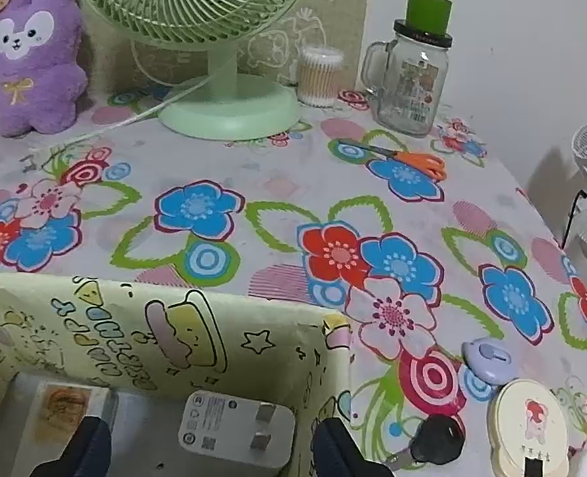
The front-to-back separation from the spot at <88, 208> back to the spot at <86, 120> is 134 millimetres.
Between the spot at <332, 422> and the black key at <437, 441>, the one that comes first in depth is the spot at <332, 422>.
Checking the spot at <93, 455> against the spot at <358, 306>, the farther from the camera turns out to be the spot at <358, 306>.
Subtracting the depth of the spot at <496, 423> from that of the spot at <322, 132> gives 252 millimetres.
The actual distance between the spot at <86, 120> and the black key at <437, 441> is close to 519 millimetres.
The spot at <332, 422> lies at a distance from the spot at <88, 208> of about 311 millimetres.
